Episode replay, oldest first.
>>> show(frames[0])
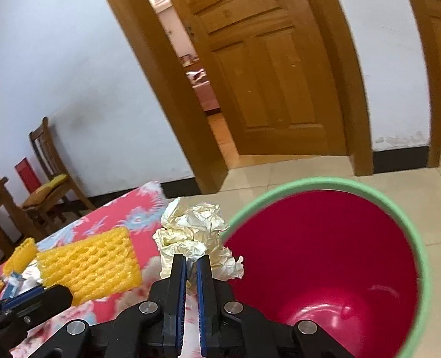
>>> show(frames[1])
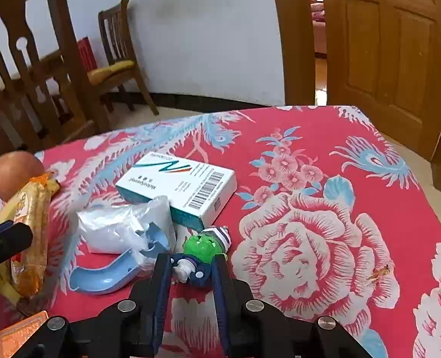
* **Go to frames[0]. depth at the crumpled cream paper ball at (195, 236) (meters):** 0.129
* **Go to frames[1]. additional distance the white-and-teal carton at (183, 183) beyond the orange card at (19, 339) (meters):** 0.110
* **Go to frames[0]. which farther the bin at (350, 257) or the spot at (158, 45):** spot at (158, 45)
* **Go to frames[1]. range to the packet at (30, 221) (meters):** 0.127
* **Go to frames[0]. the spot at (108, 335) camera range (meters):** 0.059
